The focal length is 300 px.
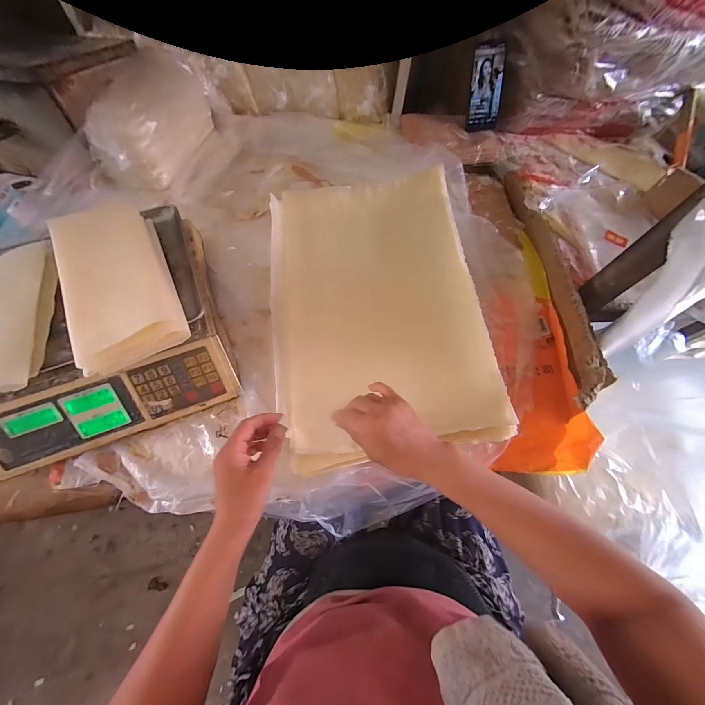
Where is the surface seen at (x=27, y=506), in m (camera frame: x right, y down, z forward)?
(-0.475, 0.224, 0.432)

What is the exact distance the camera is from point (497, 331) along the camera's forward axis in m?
0.517

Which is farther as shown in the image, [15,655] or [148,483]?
[15,655]

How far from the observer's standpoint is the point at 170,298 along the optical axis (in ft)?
1.232

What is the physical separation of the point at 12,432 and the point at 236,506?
34.2 cm

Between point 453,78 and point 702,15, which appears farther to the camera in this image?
point 453,78

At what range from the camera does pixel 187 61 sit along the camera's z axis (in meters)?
0.671

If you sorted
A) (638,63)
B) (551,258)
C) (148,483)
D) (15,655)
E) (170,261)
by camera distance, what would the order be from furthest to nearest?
1. (15,655)
2. (638,63)
3. (551,258)
4. (170,261)
5. (148,483)

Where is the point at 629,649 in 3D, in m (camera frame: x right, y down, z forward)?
(0.210, 0.226, 0.225)

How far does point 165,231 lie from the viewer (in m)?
0.468

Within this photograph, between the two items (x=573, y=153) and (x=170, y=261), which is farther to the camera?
(x=573, y=153)

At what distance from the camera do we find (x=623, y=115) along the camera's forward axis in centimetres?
69.6

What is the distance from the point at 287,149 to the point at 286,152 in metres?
0.011

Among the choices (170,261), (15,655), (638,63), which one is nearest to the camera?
(170,261)

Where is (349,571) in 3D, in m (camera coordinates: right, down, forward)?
(-0.004, 0.281, 0.380)

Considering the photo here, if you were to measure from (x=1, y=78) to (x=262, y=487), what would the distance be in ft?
2.745

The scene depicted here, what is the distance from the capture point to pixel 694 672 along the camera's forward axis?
0.196 meters

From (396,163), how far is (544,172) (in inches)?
13.34

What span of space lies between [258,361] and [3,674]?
3.135ft

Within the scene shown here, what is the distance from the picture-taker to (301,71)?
69.5cm

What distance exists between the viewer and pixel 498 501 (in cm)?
29.5

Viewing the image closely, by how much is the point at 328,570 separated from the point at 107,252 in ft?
1.625

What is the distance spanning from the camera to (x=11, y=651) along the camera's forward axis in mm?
673
